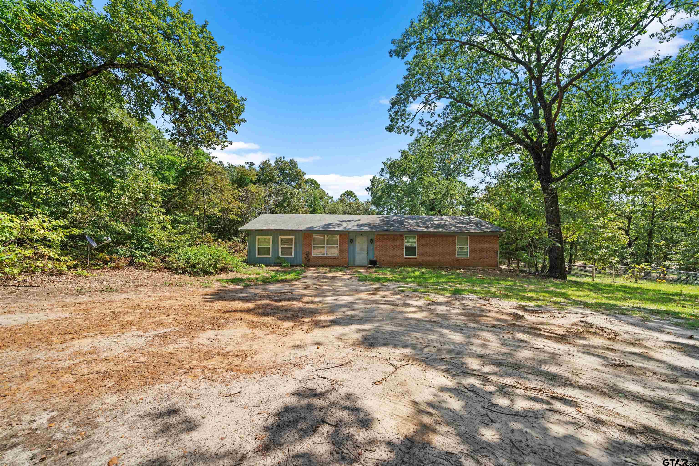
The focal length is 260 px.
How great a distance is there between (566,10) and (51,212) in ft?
79.5

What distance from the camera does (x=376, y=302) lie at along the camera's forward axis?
677cm

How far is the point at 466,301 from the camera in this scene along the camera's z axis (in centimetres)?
686

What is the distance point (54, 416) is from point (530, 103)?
19.2m

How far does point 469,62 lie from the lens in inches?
551

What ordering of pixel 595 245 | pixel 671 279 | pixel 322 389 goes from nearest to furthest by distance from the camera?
pixel 322 389
pixel 671 279
pixel 595 245

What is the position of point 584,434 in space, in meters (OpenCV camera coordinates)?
(1.86, 1.60, 2.03)

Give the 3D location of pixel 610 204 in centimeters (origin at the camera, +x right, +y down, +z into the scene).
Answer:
(2382, -258, 2341)

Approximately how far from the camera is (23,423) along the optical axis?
203 cm

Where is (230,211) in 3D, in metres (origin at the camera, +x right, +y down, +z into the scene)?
(-10.64, -1.94, 22.97)

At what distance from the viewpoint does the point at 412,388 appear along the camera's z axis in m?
2.65

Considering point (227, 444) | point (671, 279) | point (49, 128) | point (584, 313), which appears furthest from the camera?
point (671, 279)

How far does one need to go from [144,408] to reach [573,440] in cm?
354

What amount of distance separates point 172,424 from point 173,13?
1156cm

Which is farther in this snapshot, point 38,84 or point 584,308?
point 38,84

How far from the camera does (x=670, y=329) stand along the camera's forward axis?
4.84m

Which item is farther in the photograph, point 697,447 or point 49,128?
point 49,128

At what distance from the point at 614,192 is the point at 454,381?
2194cm

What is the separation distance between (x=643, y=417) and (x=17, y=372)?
6.24 meters

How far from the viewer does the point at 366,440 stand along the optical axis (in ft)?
6.32

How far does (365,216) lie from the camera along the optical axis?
20.2 metres

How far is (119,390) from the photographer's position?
8.24 feet

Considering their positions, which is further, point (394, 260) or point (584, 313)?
point (394, 260)
